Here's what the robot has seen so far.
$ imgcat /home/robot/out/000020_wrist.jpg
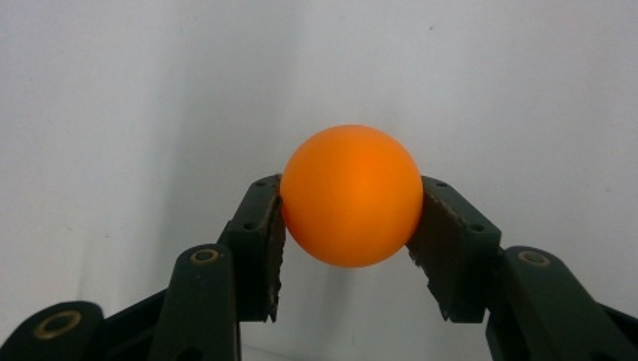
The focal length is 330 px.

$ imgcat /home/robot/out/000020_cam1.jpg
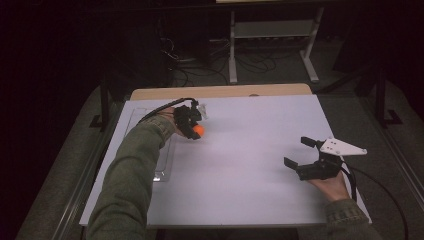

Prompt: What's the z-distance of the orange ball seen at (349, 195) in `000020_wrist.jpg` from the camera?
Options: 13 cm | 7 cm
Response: 7 cm

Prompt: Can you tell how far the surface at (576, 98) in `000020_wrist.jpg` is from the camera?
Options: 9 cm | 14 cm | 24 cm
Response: 14 cm

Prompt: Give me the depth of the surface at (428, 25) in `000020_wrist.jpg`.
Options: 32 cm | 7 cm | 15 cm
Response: 15 cm

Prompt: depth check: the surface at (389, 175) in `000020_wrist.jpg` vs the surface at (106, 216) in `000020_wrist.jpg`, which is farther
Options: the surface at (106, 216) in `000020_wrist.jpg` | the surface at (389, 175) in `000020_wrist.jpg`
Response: the surface at (106, 216) in `000020_wrist.jpg`

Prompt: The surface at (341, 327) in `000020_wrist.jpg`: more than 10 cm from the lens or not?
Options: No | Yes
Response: Yes

